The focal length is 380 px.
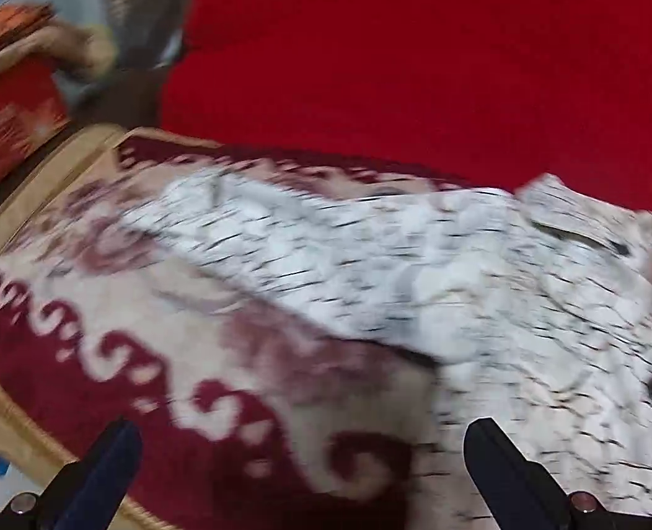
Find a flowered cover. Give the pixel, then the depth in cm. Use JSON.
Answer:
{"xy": [191, 382], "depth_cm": 24.2}

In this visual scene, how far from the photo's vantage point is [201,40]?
1.968ft

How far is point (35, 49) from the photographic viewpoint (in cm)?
41.6

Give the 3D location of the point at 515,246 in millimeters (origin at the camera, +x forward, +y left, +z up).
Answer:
(284, -155, 19)

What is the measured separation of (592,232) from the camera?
0.992 ft

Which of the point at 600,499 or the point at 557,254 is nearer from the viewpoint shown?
the point at 600,499

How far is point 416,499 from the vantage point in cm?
16.5

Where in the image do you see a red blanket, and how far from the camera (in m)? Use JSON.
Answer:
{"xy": [457, 47], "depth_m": 0.458}

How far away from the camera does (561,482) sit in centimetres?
16.9

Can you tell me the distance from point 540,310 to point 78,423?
378 millimetres

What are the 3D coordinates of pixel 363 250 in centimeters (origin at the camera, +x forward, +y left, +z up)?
(25.9, -2.6, 1.0)

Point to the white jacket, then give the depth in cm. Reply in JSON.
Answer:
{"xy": [519, 307], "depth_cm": 27.1}

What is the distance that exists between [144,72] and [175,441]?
29.68 inches

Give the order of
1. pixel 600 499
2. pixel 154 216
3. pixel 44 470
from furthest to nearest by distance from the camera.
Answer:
pixel 154 216 → pixel 44 470 → pixel 600 499

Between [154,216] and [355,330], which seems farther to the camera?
[154,216]

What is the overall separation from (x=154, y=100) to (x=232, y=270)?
0.522 meters

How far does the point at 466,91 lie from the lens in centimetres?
46.5

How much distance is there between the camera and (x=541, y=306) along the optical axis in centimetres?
27.6

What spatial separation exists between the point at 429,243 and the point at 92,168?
1.893ft

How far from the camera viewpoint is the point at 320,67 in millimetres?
522
